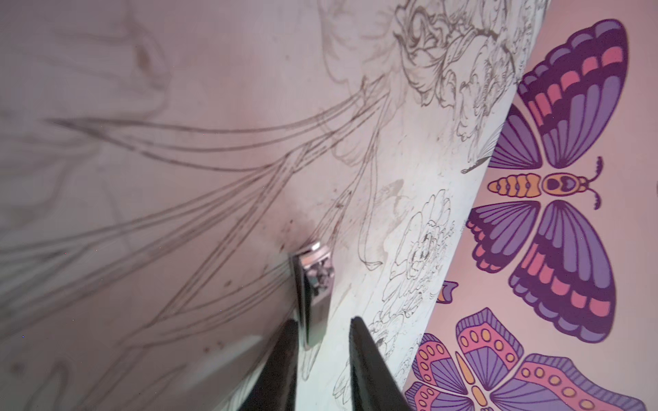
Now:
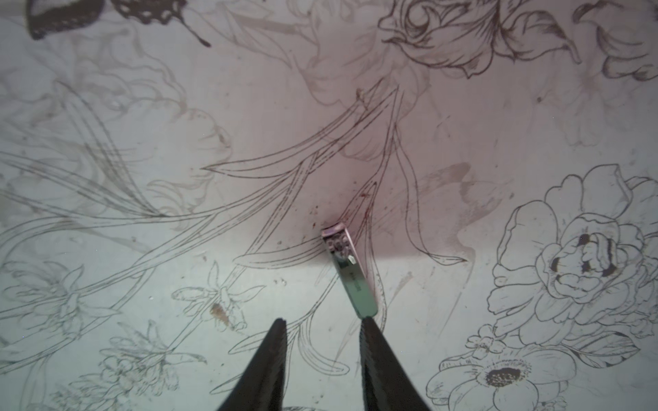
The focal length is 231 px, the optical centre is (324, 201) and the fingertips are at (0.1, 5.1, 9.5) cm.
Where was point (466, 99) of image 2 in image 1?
[416, 124]
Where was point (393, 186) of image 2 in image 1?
[361, 197]
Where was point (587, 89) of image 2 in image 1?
[451, 138]
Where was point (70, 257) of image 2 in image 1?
out of view
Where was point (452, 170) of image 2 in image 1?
[395, 185]
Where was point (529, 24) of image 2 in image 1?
[449, 80]
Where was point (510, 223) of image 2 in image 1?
[406, 229]
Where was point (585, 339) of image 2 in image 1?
[409, 301]
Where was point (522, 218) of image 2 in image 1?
[411, 225]
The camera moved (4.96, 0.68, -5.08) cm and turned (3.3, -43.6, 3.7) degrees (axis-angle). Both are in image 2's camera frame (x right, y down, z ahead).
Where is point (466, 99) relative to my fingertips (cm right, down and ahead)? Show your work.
Same point in image 1: (416, 124)
Lens distortion: small
Corrected for the turn = (416, 124) rotated by (-3.3, 43.6, -3.7) degrees = (794, 38)
Parallax in x = 794 − 466 = 328 px
Pixels from centre = 794 − 324 = 470 px
Depth = (focal length × move right − pixels from centre × move ahead) ÷ parallax = (231 × 4.96 − 470 × (-5.08)) ÷ 328 = (1145.76 − (-2387.6)) ÷ 328 = 3533.36 ÷ 328 = 10.8 cm
Right of the camera ≈ 6.7 cm
Down from the camera ≈ -4.4 cm
From the fingertips = (right, down, depth) − fingertips = (6.7, -4.4, 10.8) − (0.1, 5.1, 9.5) = (6.6, -9.5, 1.3) cm
Between the fingers? no
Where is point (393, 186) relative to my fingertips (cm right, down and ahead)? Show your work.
Same point in image 1: (361, 197)
Lens distortion: small
Corrected for the turn = (361, 197) rotated by (-3.3, 43.6, -3.7) degrees = (627, 201)
Parallax in x = 627 − 393 = 234 px
Pixels from centre = 627 − 324 = 303 px
Depth = (focal length × move right − pixels from centre × move ahead) ÷ parallax = (231 × 4.96 − 303 × (-5.08)) ÷ 234 = (1145.76 − (-1539.24)) ÷ 234 = 2685 ÷ 234 = 11.5 cm
Right of the camera = (x − centre x) × depth ÷ focal length = (393 − 324) × 11.5 ÷ 231 = 3.4 cm
Down from the camera = (y − centre y) × depth ÷ focal length = (186 − 201) × 11.5 ÷ 231 = -0.7 cm
From the fingertips = (right, down, depth) − fingertips = (3.4, -0.7, 11.5) − (0.1, 5.1, 9.5) = (3.3, -5.8, 2.0) cm
Between the fingers? no
